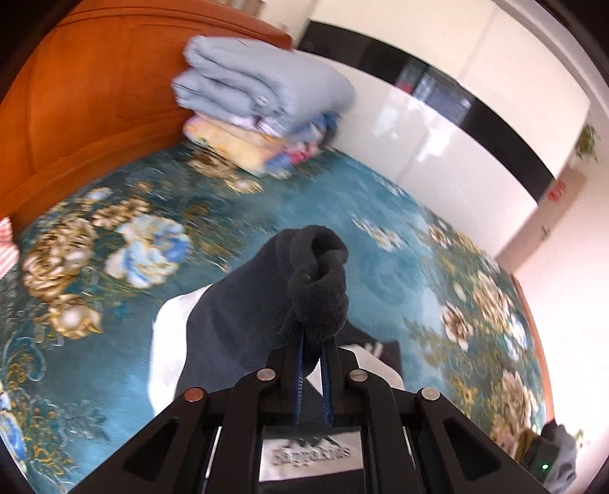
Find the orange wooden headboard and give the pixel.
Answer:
(84, 106)

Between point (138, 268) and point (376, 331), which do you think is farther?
point (376, 331)

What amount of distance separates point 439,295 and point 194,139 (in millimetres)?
975

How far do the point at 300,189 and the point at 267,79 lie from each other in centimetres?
38.2

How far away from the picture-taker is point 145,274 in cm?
35.5

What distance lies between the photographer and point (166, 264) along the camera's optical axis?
0.388 metres

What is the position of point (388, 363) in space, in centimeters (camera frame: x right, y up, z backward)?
(14.1, -16.9, -37.2)

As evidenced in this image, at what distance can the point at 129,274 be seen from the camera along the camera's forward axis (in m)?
0.340

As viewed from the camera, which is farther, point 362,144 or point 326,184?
point 362,144

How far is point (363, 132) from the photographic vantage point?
1.248m

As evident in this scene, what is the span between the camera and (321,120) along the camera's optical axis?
81.3 cm

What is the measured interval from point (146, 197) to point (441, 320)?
844 millimetres

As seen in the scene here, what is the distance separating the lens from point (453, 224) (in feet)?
4.490

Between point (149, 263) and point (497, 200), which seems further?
point (497, 200)

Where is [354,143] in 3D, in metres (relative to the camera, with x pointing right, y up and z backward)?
(0.293, 0.777, -1.299)

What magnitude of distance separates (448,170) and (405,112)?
0.451m

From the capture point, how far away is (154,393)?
236mm

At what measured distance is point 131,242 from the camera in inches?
14.96

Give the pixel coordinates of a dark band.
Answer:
[475,114]
